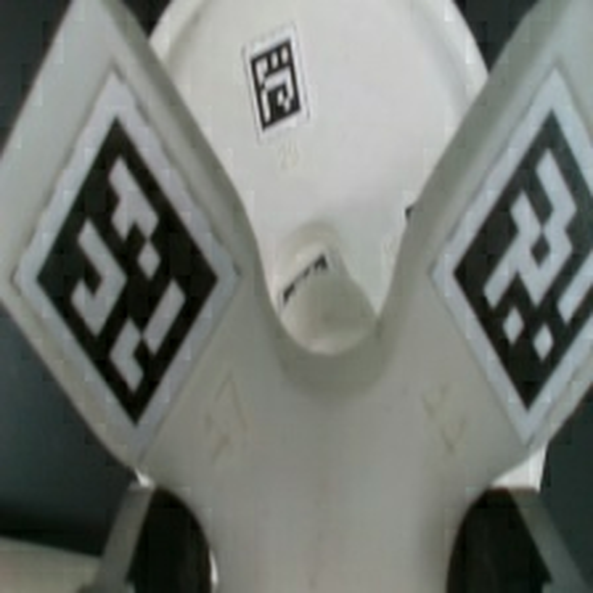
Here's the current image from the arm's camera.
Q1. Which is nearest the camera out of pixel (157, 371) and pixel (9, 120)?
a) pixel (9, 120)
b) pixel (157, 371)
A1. b

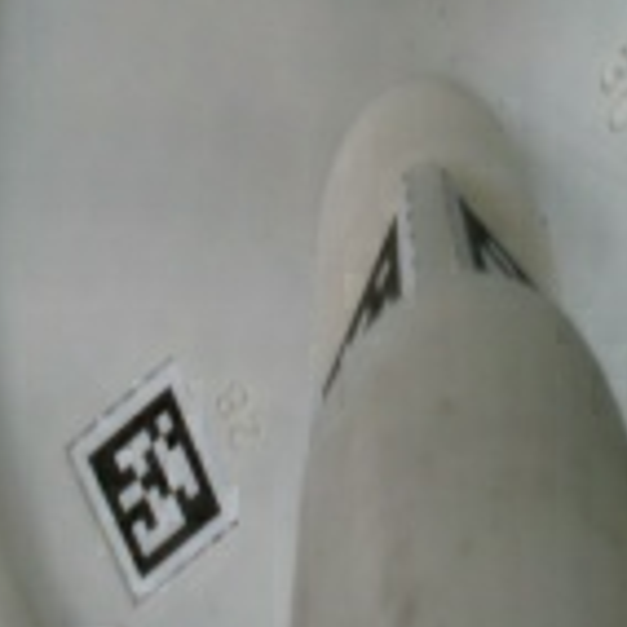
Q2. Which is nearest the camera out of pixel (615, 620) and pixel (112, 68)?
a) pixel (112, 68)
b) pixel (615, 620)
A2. b

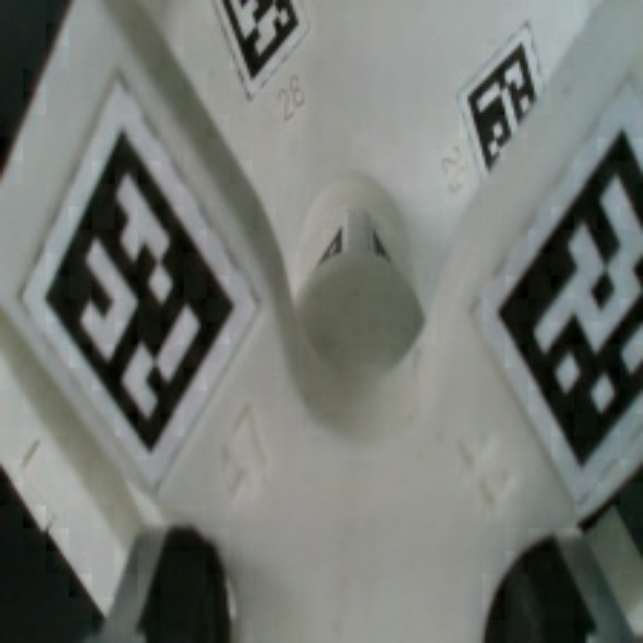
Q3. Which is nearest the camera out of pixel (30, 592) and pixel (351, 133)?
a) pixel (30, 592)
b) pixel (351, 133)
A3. b

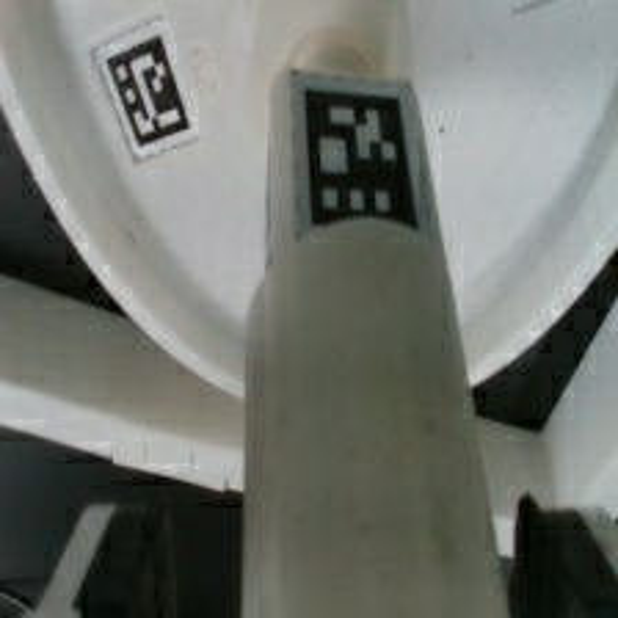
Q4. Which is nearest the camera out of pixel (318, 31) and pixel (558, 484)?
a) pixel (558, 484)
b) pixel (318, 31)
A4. b

